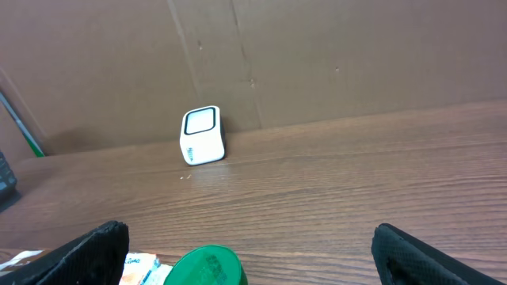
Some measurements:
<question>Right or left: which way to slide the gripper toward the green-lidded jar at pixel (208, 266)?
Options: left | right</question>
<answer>left</answer>
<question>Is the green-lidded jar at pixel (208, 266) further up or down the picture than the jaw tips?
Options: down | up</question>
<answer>down</answer>
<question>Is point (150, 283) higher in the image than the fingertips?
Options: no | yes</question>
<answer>no</answer>
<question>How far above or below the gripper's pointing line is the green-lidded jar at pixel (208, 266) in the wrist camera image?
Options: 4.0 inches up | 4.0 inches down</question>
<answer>4.0 inches down</answer>
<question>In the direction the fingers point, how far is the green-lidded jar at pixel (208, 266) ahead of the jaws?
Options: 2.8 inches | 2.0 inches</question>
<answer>2.8 inches</answer>
